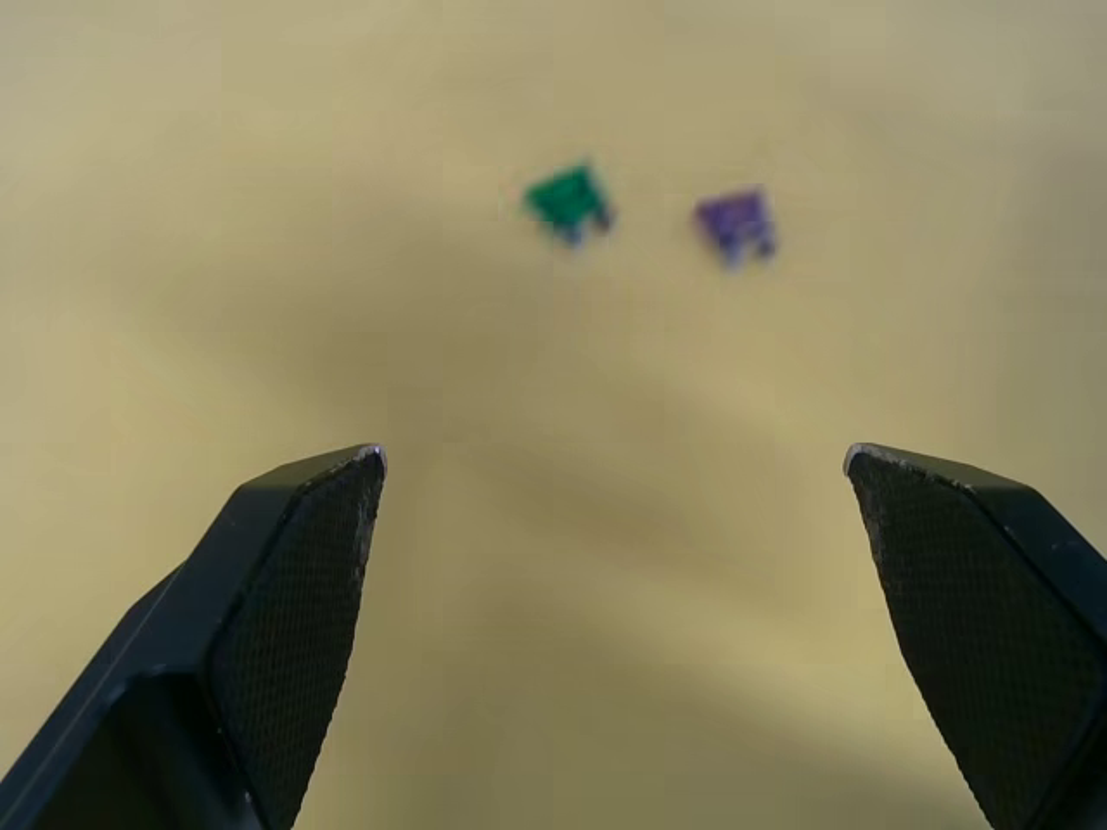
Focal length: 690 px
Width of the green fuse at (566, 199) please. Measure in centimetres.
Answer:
About 1.8 cm
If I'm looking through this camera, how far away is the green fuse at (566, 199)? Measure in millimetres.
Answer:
About 185 mm
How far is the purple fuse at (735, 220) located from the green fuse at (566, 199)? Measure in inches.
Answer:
About 1.8 in
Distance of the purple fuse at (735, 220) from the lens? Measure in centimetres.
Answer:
About 18.6 cm
